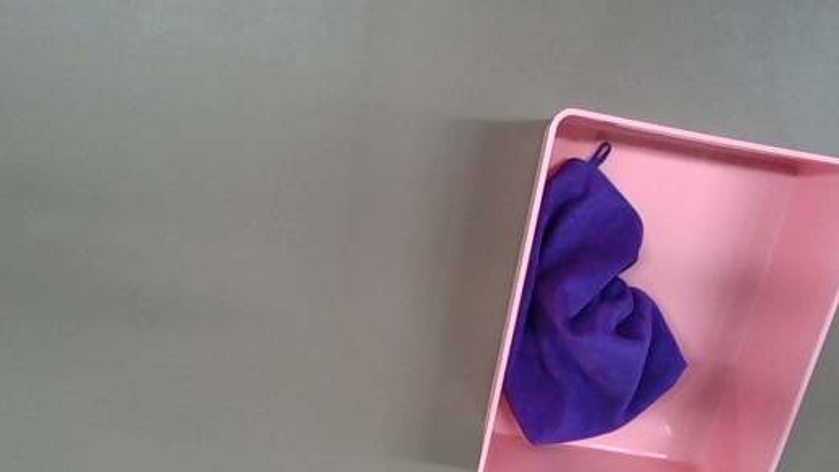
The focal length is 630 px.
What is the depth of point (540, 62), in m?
0.51
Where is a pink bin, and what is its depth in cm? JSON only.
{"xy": [754, 227], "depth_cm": 55.1}
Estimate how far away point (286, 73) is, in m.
0.52
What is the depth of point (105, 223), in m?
0.56
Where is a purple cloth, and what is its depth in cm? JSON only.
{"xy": [597, 353], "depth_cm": 53.2}
